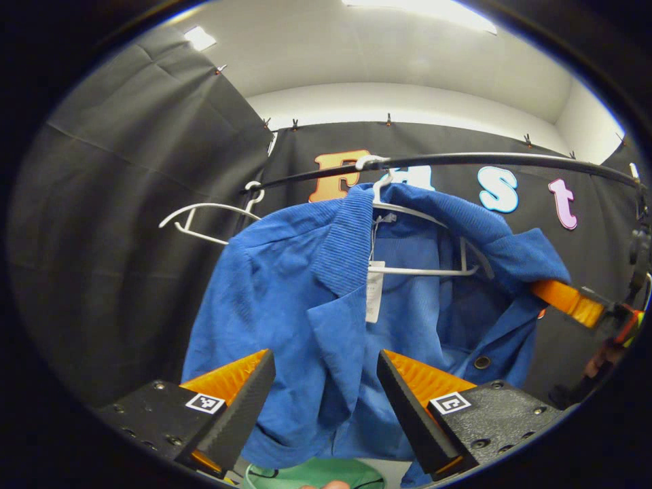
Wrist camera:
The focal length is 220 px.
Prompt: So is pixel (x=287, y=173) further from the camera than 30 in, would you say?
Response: Yes.

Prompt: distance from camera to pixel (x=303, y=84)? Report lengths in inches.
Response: About 68.3 in.

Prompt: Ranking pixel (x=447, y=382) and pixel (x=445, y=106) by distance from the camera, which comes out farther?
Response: Pixel (x=445, y=106).

